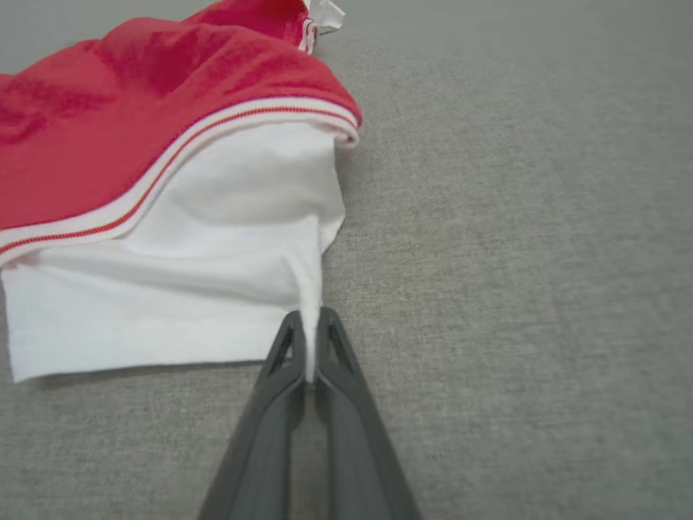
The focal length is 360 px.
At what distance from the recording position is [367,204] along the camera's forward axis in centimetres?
13.8

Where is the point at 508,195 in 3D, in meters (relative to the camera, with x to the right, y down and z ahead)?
(0.058, -0.023, 0.137)

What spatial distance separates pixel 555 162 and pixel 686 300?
0.065 meters

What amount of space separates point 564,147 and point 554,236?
2.04 inches

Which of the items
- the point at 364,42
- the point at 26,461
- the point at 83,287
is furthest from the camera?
the point at 364,42

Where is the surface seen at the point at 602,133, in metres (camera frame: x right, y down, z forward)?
(0.106, -0.053, 0.159)

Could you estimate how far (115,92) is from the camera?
0.609 feet

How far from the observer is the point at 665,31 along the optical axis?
0.232 metres

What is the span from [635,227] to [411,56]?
0.160m

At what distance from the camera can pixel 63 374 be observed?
0.098 m

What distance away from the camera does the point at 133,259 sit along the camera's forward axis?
0.109m

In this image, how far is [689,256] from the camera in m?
0.119

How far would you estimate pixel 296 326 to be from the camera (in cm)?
9.1

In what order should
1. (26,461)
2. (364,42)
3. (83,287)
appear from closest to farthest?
(26,461)
(83,287)
(364,42)

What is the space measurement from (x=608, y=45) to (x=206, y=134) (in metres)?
0.239

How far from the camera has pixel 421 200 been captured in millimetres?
138

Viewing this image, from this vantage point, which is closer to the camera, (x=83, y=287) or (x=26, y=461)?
(x=26, y=461)

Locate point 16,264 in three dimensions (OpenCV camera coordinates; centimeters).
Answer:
(-11.6, 0.2, 11.2)

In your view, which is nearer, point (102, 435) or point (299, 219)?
point (102, 435)

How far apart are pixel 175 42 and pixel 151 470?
0.174 metres

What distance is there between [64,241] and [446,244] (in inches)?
5.25

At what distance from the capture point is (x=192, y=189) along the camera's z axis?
4.53 inches

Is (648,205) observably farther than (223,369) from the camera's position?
Yes
